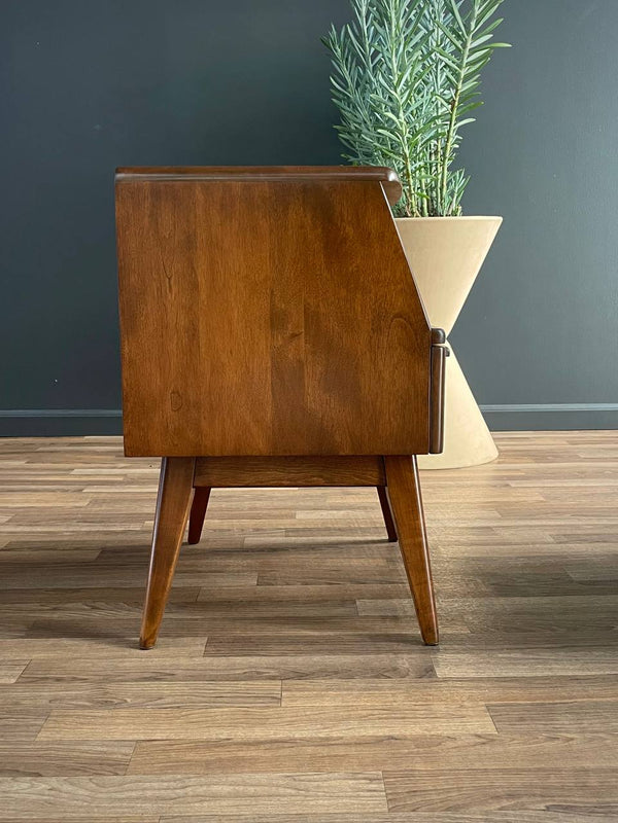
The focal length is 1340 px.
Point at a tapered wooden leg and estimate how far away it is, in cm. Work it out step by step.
Location: (166, 541)
Endpoints: (147, 648), (180, 457)
Span in pixels = √((180 − 147)² + (648 − 457)²) = 194 px
Actual span ≈ 28.2 cm
Distance = focal length × actual span ÷ span in pixels = 1340 × 28.2 ÷ 194 = 194.8 cm
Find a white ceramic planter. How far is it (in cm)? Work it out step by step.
Location: (443, 303)
Endpoints: (443, 217), (461, 466)
Span in pixels = √((461 − 443)² + (466 − 217)²) = 250 px
Actual span ≈ 56.6 cm
Distance = focal length × actual span ÷ span in pixels = 1340 × 56.6 ÷ 250 = 303.4 cm
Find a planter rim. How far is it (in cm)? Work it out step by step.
Location: (453, 218)
Endpoints: (396, 219), (502, 217)
Span in pixels = √((502 − 396)² + (219 − 217)²) = 106 px
Actual span ≈ 23.4 cm
Distance = focal length × actual span ÷ span in pixels = 1340 × 23.4 ÷ 106 = 295.8 cm
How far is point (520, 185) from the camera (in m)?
3.48
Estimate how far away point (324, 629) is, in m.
2.00
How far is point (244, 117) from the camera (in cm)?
343.3
